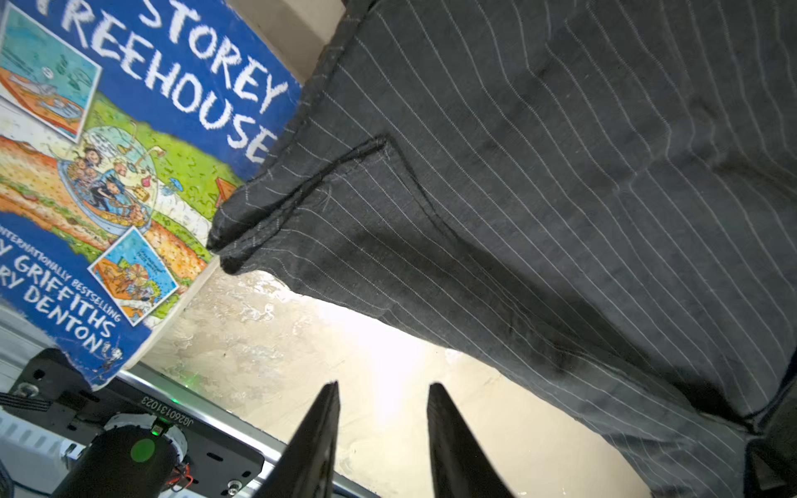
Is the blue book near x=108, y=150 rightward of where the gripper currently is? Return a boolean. False
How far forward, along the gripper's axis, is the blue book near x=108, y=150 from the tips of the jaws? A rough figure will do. 8 centimetres
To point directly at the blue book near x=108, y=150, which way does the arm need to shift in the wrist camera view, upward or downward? Up
